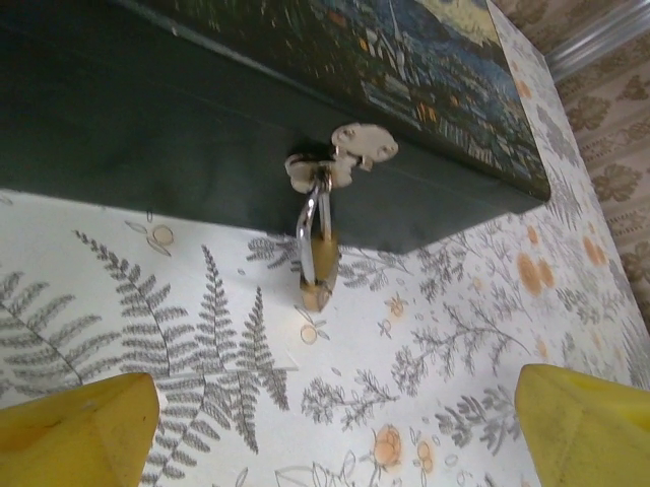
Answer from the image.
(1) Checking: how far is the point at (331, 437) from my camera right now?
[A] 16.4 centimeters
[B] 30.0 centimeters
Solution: [A]
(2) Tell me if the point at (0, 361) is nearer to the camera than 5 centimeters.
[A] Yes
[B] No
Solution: [B]
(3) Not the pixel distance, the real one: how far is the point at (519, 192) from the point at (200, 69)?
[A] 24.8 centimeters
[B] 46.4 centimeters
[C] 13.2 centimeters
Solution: [C]
